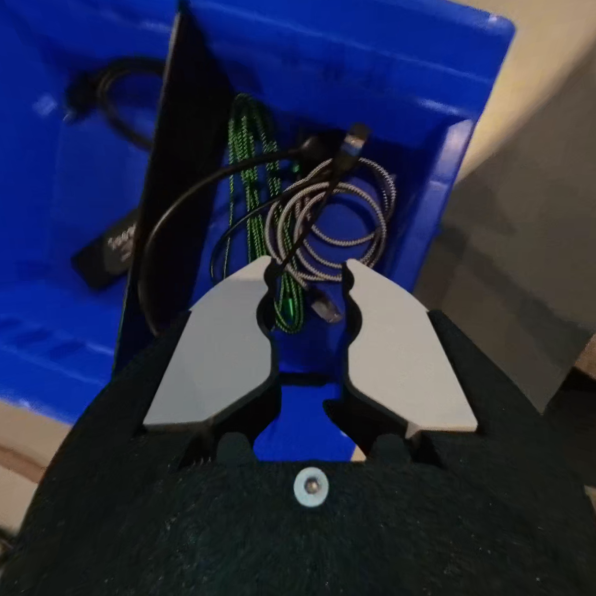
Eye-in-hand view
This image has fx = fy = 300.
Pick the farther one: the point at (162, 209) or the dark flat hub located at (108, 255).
The dark flat hub located at (108, 255), it's more distant.
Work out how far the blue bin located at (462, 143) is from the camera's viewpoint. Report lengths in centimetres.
I'd estimate 14.4 cm.
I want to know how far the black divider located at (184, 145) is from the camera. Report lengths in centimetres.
Roughly 16.5 cm from the viewpoint.
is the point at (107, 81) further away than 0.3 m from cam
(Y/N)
N
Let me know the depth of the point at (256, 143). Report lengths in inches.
The depth is 8.1 in.
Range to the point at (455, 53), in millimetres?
It's roughly 107 mm from the lens.
